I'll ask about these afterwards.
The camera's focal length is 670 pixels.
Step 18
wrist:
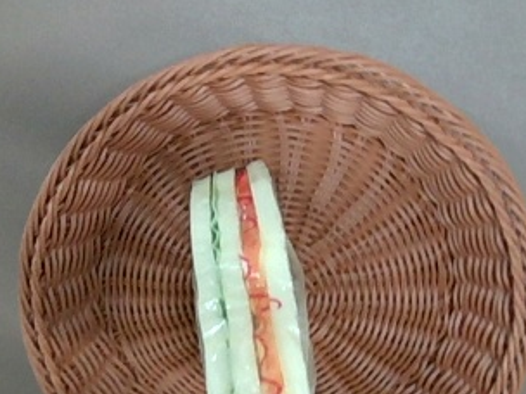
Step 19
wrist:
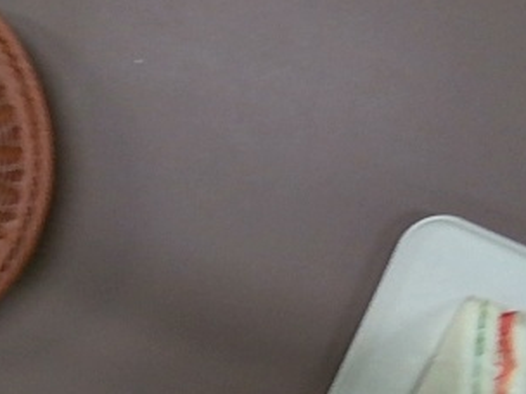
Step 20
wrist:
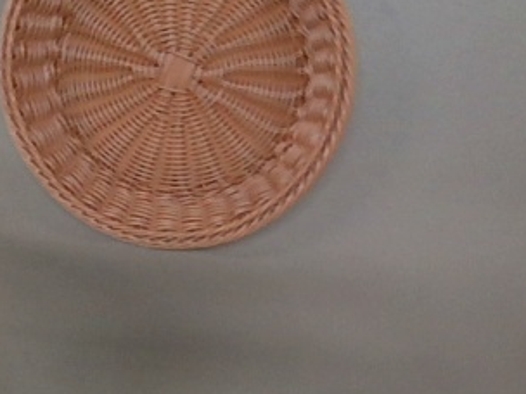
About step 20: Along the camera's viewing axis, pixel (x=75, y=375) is 0.65 m out.
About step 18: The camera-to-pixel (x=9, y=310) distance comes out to 0.44 m.
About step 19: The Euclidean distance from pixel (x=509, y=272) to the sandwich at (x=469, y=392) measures 0.10 m.
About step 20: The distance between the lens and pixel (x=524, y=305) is 0.64 m.
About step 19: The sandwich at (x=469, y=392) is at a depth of 0.53 m.
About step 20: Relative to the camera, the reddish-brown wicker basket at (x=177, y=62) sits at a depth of 0.59 m.
